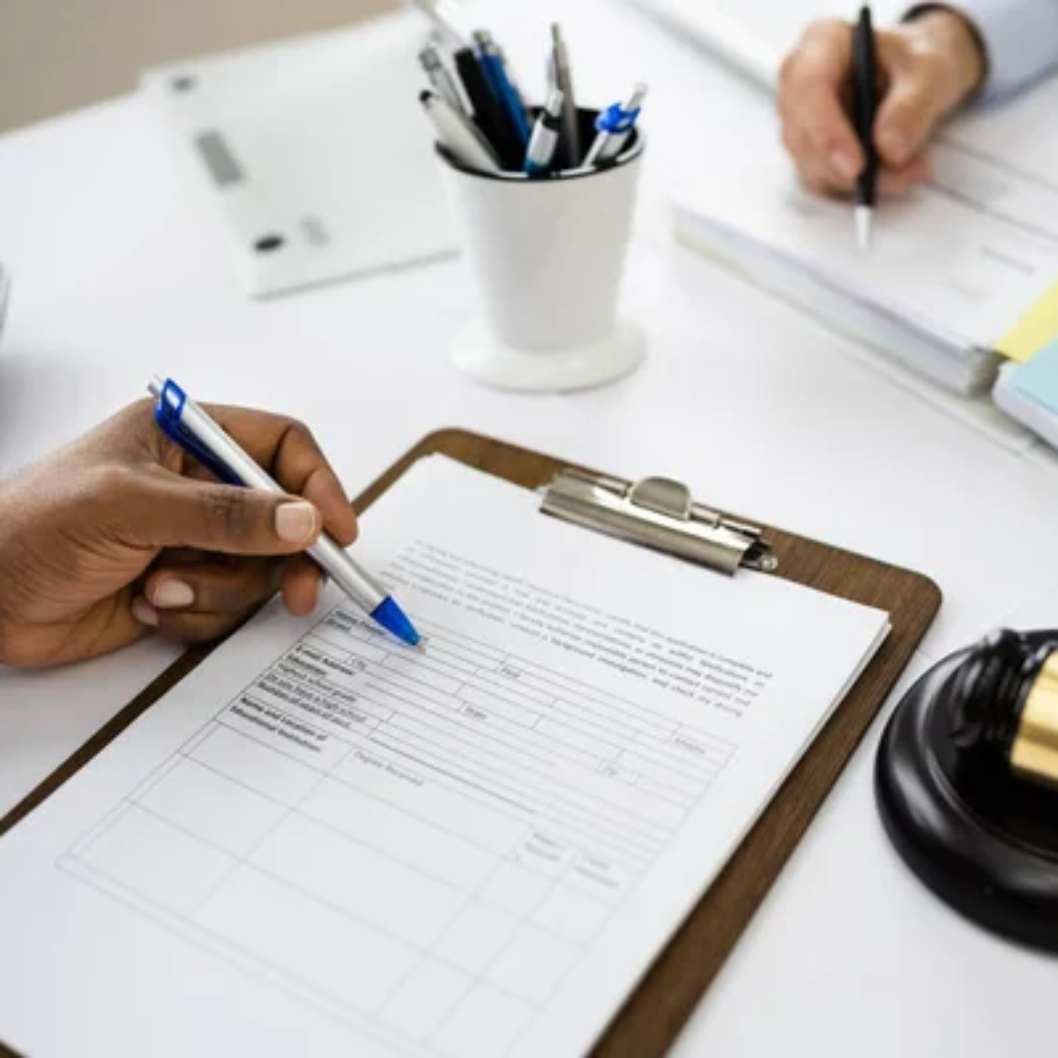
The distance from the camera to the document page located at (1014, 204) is 34.3 inches.
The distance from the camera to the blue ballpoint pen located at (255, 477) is 26.4 inches.
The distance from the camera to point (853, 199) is 34.6 inches.
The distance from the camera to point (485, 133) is 30.8 inches.
